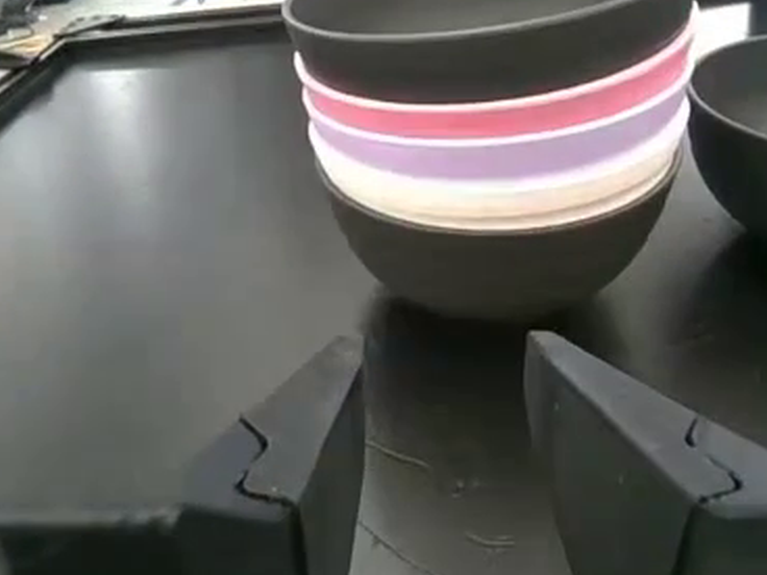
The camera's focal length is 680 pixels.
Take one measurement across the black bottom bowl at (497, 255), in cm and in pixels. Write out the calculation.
Actual span ≈ 11.3 cm
Opposite edges: (353, 252), (652, 227)
Span in pixels = √((652 − 353)² + (252 − 227)²) = 300 px
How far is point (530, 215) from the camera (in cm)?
21.9
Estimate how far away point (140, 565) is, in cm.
3.5
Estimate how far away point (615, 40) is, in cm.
18.9
